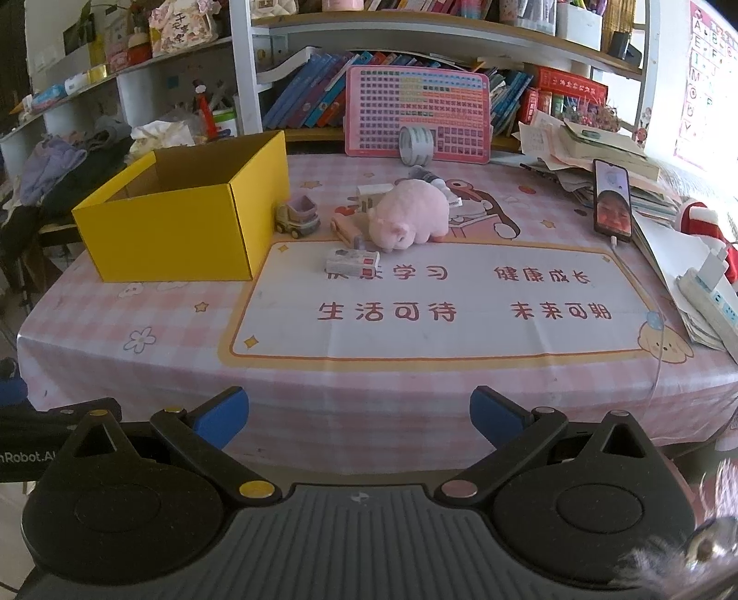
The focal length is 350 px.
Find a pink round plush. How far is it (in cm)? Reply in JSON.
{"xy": [411, 213], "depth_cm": 37.6}
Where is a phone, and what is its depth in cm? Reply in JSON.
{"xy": [613, 211], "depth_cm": 44.4}
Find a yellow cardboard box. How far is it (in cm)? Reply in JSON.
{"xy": [185, 213], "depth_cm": 31.7}
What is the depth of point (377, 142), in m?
0.678
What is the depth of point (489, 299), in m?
0.349
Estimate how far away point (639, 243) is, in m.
0.433
